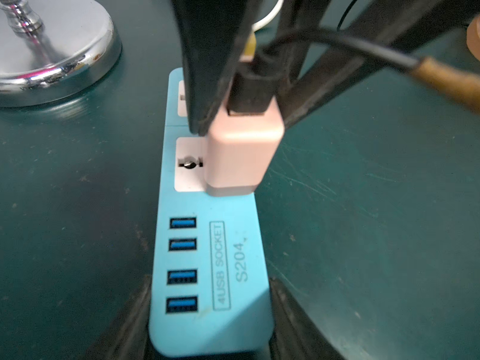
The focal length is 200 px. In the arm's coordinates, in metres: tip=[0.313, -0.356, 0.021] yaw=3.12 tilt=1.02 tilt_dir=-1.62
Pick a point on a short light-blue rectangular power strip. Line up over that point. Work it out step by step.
Short light-blue rectangular power strip: at (210, 315)
Where the gripper would land: (212, 290)
Gap right in the image ≈ -0.002 m
Gap up in the image ≈ -0.009 m
Image right, in the arm's axes = (cos(yaw), sin(yaw)) = (cos(3.12), sin(3.12)) = (-1.000, 0.022)
Image up, in the arm's axes = (-sin(yaw), cos(yaw)) = (-0.022, -1.000)
Move = gap right × image right + gap up × image up = -0.002 × (-1.000, 0.022) + (-0.009) × (-0.022, -1.000) = (0.002, 0.009) m
New position = tip + move = (0.313, -0.356) + (0.002, 0.009) = (0.315, -0.347) m
Distance to move = √(0.002² + 0.009²) = 0.009 m
Lined up already (within 0.02 m)? 0.009 < 0.02, so yes
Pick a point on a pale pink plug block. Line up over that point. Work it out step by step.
Pale pink plug block: at (242, 140)
Where the gripper would land: (212, 290)
Gap right in the image ≈ 0.007 m
Gap up in the image ≈ 0.039 m
Image right, in the arm's axes = (cos(yaw), sin(yaw)) = (cos(3.12), sin(3.12)) = (-1.000, 0.022)
Image up, in the arm's axes = (-sin(yaw), cos(yaw)) = (-0.022, -1.000)
Move = gap right × image right + gap up × image up = 0.007 × (-1.000, 0.022) + 0.039 × (-0.022, -1.000) = (-0.008, -0.039) m
New position = tip + move = (0.313, -0.356) + (-0.008, -0.039) = (0.305, -0.395) m
Distance to move = √((-0.008)² + (-0.039)²) = 0.040 m
Lined up already (within 0.02 m)? 0.040 ≥ 0.02, so no
